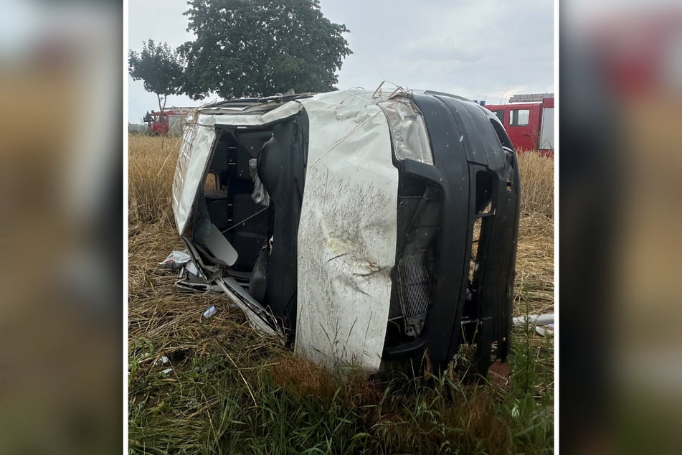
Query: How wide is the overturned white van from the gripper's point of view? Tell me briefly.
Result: Best guess: 5.8 ft.
